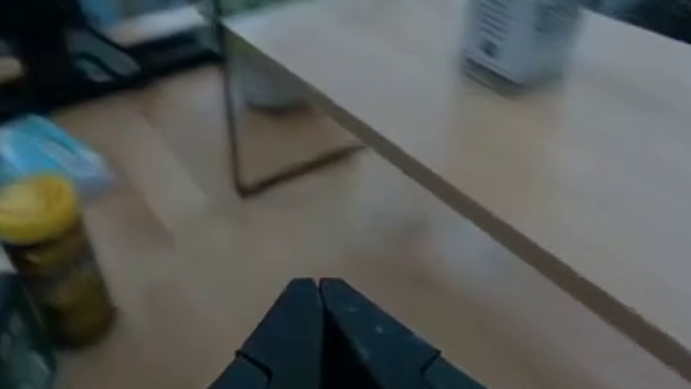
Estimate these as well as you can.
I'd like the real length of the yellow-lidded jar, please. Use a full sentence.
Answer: The maximum extent of the yellow-lidded jar is roughly 11.1 cm.
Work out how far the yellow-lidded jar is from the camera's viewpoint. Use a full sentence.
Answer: The camera sees the yellow-lidded jar at a depth of 31.9 cm.
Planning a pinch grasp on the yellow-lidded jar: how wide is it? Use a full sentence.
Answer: The real width of the yellow-lidded jar is roughly 4.0 cm.
